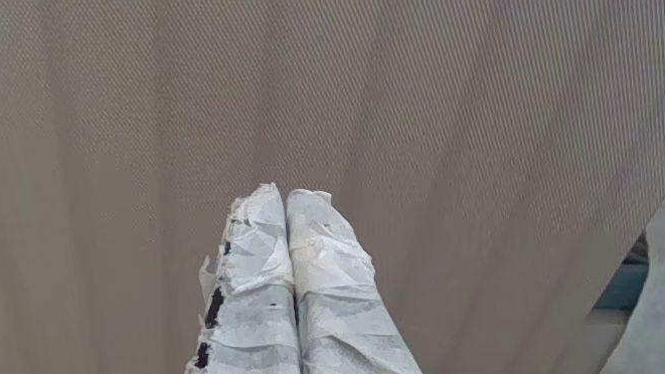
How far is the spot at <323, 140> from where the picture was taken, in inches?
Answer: 12.1 in.
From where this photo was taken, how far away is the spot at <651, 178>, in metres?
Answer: 0.358 m.
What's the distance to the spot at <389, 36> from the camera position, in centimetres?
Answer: 28.1 cm.
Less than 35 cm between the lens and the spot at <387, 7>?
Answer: Yes.
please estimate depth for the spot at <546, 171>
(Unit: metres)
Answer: 0.344 m.
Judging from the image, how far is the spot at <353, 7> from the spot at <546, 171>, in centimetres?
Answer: 13.6 cm.
